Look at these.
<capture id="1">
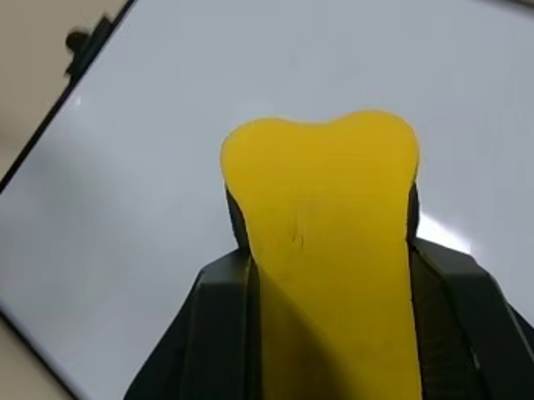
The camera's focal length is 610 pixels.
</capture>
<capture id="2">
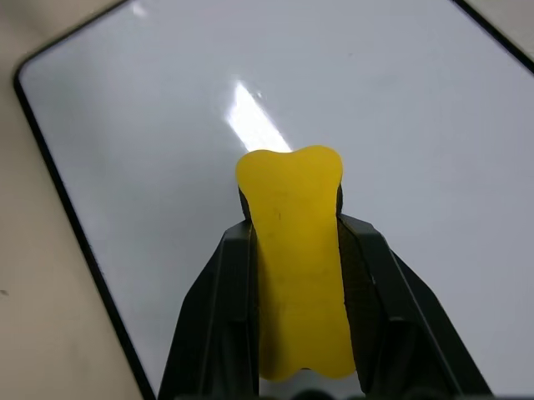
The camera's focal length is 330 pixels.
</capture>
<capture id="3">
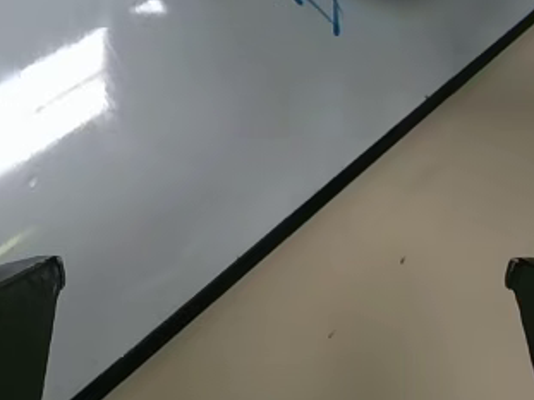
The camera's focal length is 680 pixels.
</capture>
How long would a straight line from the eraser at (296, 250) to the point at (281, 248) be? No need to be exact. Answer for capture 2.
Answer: 4mm
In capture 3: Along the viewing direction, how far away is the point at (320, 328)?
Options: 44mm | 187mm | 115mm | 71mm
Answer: 187mm
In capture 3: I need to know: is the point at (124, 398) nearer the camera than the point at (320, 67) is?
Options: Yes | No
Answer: Yes
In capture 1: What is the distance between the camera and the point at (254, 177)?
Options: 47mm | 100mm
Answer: 100mm
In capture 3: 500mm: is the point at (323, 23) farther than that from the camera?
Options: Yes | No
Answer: No
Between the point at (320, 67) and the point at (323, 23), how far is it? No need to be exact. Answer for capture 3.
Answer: 16mm
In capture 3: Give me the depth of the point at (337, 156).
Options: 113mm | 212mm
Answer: 212mm
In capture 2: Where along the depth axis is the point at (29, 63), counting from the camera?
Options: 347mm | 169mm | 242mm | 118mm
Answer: 169mm
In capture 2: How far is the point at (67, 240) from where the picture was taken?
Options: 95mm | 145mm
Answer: 145mm
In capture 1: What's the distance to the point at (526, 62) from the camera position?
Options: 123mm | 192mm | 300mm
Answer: 192mm
